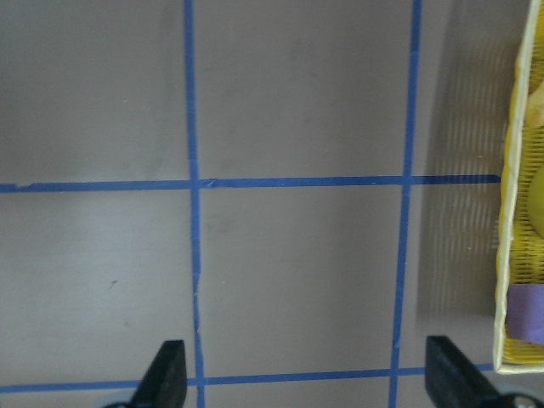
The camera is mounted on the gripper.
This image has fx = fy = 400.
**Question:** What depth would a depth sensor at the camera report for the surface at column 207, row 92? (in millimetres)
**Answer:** 416 millimeters.

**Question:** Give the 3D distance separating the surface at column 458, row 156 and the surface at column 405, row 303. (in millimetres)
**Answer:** 181 millimeters.

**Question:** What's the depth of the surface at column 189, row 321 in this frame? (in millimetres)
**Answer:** 463 millimeters.

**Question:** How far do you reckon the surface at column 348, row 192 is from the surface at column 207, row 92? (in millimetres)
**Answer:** 187 millimeters.

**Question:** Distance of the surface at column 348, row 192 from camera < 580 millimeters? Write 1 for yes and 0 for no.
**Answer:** 1

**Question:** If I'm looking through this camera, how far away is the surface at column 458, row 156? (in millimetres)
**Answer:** 443 millimeters.

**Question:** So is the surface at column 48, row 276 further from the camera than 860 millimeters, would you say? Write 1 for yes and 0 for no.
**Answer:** 0

